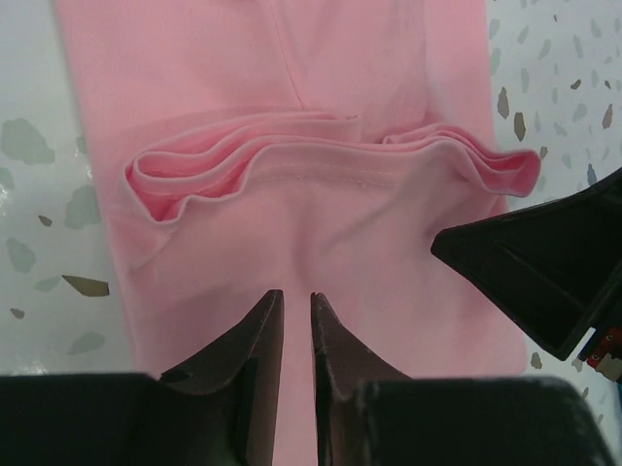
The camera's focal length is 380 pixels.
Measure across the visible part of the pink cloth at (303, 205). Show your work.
Physical size ~ 21.9 cm
Edge pixels: (111, 248), (535, 155)
Size in the image = sqrt((535 - 111)**2 + (248 - 155)**2) = 434 px
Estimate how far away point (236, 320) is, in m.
0.19
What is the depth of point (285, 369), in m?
0.20
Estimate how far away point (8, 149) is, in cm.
14.2
